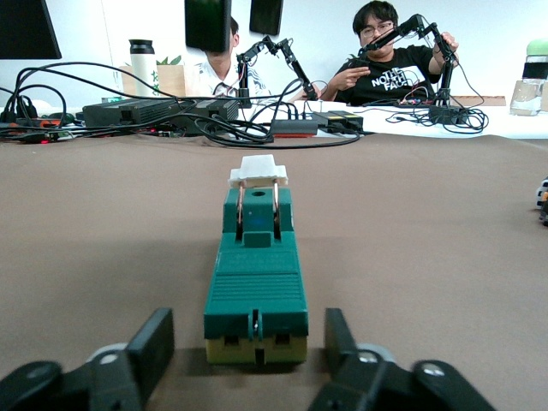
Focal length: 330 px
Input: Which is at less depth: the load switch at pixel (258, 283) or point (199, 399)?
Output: Point (199, 399)
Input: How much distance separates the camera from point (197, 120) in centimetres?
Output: 61.4 centimeters
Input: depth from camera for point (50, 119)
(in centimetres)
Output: 76.6 centimeters
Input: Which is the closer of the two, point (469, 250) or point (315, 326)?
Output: Point (315, 326)
